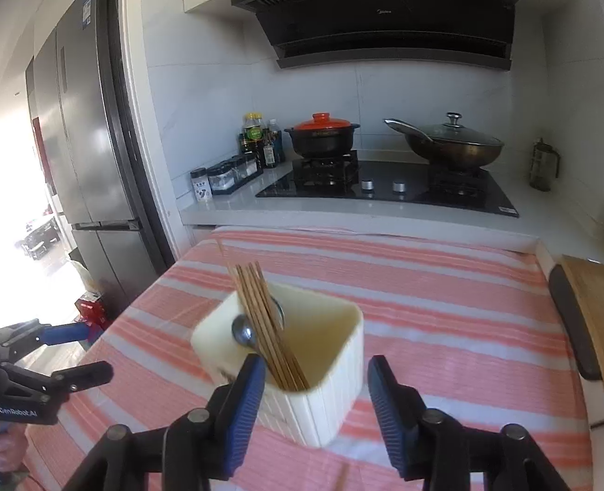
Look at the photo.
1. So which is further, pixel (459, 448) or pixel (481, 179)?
pixel (481, 179)
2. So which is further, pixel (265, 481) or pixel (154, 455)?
pixel (265, 481)
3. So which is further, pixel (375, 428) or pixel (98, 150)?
pixel (98, 150)
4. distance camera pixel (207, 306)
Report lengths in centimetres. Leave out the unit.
52
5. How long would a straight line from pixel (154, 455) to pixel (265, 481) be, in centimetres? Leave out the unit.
25
